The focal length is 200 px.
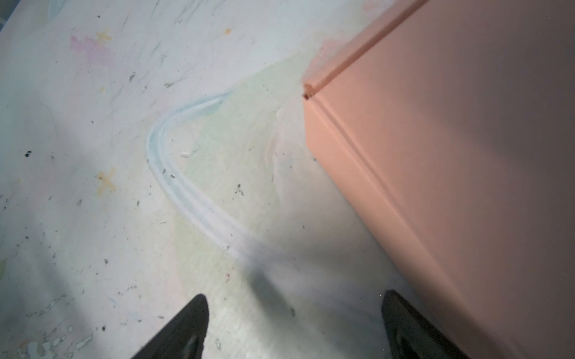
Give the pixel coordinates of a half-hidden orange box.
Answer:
[451,155]

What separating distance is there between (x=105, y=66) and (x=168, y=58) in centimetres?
7.1

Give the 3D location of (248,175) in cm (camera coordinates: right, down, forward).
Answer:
(-2.8, -0.7, 12.9)

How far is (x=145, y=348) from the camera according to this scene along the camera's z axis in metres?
0.065

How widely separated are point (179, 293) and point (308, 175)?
106 mm

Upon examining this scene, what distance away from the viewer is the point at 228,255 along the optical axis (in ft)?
0.406

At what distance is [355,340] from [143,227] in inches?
5.88

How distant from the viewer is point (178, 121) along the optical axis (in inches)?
5.96

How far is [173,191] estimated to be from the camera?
0.142m

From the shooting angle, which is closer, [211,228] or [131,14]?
[211,228]

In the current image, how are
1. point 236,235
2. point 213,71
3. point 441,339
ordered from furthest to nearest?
1. point 213,71
2. point 236,235
3. point 441,339

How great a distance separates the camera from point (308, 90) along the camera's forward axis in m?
0.079

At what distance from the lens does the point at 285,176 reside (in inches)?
4.83

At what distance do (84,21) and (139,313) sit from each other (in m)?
0.265

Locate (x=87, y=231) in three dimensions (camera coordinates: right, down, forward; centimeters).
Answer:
(-15.8, 3.2, 15.6)

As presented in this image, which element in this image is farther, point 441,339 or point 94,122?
point 94,122

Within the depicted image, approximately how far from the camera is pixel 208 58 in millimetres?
154

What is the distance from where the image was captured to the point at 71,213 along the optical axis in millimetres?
164
